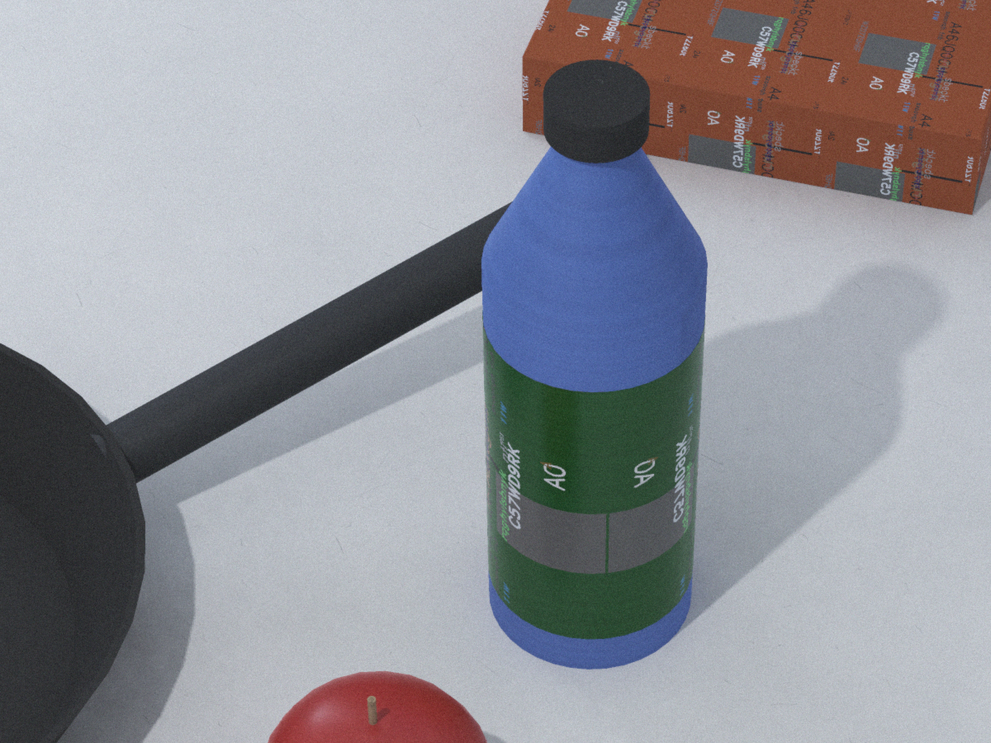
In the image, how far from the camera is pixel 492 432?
0.920 metres

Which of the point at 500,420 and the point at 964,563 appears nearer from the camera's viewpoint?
the point at 500,420

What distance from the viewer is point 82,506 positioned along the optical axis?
3.244 ft

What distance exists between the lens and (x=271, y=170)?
114.5cm

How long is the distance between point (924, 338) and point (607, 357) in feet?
0.783

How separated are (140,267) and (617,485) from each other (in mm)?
270

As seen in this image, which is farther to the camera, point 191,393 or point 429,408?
point 429,408

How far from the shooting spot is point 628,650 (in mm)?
964

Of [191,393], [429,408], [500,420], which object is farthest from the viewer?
[429,408]

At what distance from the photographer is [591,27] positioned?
114.3 centimetres

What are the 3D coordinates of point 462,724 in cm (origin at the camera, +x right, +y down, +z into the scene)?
(-1.0, 10.3, 88.1)

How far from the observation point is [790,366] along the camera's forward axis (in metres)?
1.065

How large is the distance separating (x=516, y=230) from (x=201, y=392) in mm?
164

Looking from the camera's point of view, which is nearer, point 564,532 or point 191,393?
point 564,532

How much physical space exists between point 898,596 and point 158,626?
9.57 inches

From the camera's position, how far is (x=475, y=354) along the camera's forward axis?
1072mm

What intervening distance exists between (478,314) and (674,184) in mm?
102

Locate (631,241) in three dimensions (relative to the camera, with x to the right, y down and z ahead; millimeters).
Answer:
(39, -37, 857)

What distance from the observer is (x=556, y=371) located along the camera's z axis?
876 millimetres

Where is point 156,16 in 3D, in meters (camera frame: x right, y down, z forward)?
(-0.137, -0.143, 1.213)

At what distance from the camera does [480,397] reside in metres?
1.056

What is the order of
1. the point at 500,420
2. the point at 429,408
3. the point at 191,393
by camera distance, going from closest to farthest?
the point at 500,420
the point at 191,393
the point at 429,408

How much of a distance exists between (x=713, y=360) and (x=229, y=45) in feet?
0.848
